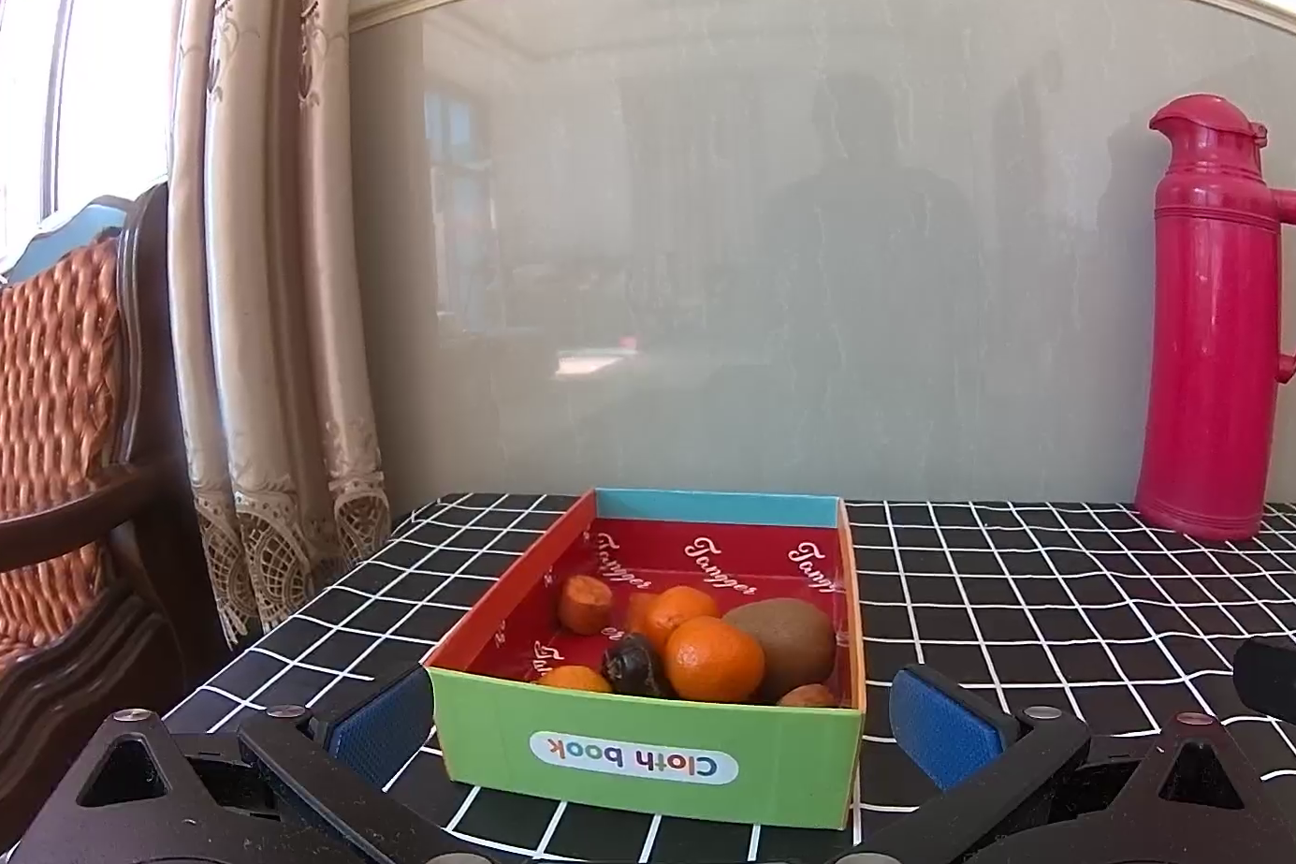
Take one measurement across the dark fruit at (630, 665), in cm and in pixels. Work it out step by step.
Physical size ≈ 2.5 cm
Edges: (603, 665), (661, 665)
Size in pixels = 661 − 603 = 58 px
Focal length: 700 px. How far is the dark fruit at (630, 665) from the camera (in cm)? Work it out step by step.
Depth = focal length × physical size ÷ size in pixels = 700 × 2.5 ÷ 58 = 30.2 cm
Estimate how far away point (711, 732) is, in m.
0.23
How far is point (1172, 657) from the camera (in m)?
0.32
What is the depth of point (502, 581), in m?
0.33
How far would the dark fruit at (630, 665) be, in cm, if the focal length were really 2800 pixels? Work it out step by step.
Depth = focal length × physical size ÷ size in pixels = 2800 × 2.5 ÷ 58 = 120.7 cm
